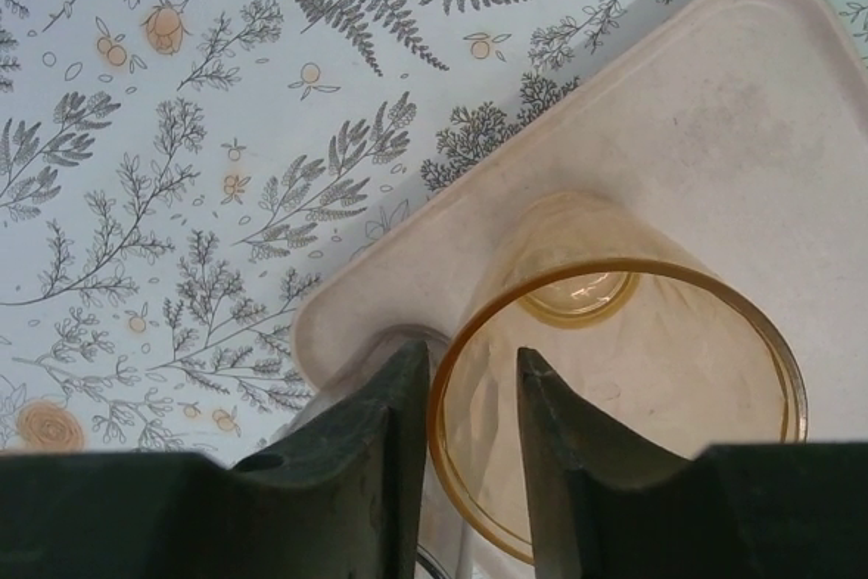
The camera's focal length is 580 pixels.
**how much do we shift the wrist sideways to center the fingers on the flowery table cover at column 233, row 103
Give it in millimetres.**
left: 106mm

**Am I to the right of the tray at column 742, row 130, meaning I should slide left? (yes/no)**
no

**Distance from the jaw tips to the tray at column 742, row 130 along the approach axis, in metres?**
~0.119m

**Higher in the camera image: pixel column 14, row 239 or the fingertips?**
pixel column 14, row 239

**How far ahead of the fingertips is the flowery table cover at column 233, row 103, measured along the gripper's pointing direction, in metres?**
~0.141m

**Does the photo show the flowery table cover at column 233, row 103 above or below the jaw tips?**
above

